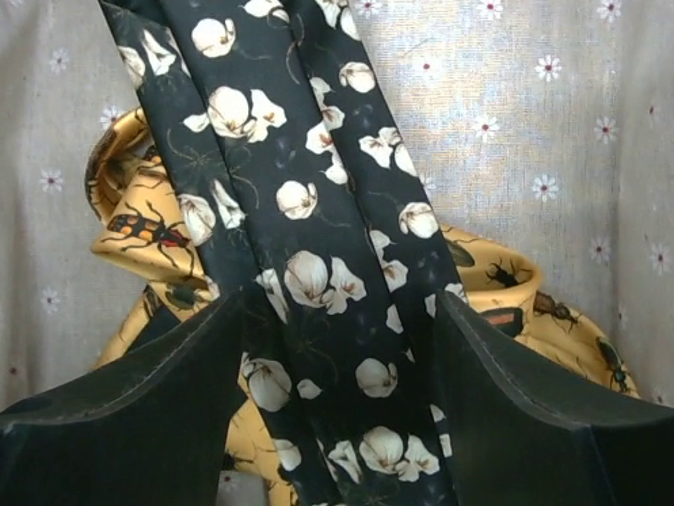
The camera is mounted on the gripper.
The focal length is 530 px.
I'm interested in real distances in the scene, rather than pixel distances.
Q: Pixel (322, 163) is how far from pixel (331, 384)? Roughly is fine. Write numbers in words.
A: six centimetres
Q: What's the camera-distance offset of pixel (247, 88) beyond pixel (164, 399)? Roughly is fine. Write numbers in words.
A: six centimetres
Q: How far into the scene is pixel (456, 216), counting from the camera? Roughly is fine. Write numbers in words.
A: twenty-one centimetres
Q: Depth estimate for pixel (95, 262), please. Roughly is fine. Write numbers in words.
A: twenty-one centimetres
